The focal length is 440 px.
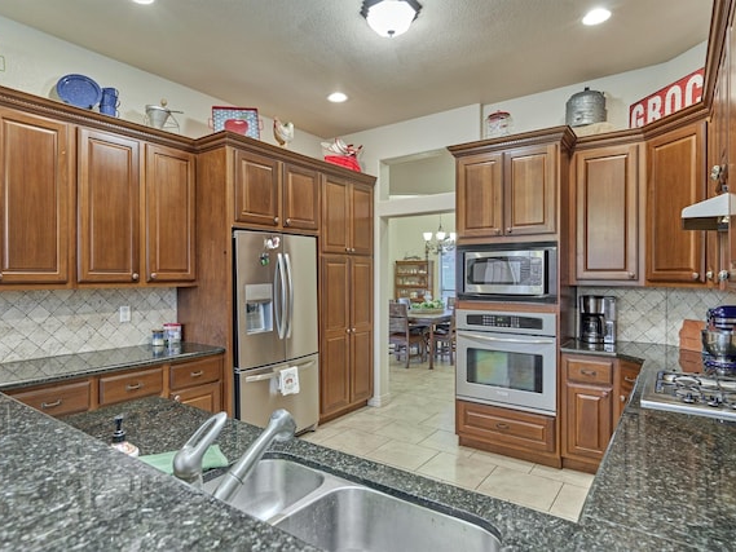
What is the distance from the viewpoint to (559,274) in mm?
3228

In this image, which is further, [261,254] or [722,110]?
[261,254]

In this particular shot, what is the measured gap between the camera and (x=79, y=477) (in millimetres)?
743

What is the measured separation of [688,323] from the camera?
10.2ft

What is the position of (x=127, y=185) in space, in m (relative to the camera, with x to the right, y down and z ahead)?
(-1.64, -0.62, 2.91)

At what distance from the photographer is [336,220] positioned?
13.6 feet

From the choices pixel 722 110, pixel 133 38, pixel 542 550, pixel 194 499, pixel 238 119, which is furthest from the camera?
pixel 238 119

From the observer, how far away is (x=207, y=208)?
3251 mm

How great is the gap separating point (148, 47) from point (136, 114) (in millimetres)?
523

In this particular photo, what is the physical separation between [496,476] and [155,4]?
146 inches

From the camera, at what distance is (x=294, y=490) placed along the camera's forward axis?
1210 millimetres

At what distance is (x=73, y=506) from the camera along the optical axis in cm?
65

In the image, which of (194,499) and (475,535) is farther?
(475,535)

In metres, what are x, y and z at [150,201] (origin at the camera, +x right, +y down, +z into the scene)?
(-1.54, -0.53, 3.04)

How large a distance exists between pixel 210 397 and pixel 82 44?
101 inches

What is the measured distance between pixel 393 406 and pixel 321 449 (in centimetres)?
355

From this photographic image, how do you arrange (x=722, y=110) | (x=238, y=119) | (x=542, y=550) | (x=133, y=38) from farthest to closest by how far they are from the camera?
(x=238, y=119)
(x=133, y=38)
(x=722, y=110)
(x=542, y=550)

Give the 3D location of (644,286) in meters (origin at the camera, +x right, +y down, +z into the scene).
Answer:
(1.98, 0.07, 3.18)

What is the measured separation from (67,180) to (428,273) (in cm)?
859

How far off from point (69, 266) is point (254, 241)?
118 centimetres

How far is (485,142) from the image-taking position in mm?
3525

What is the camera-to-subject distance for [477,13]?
2.64 m

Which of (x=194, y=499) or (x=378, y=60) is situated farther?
(x=378, y=60)
